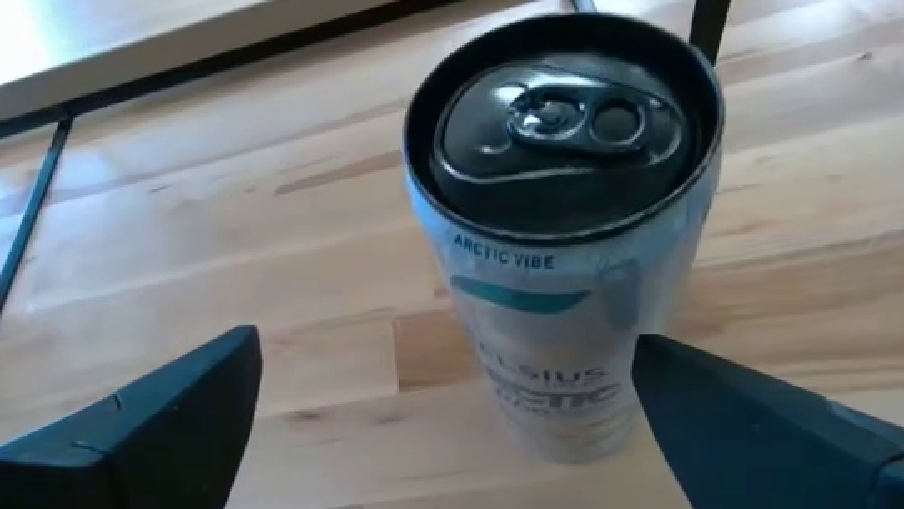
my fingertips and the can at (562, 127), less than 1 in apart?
No
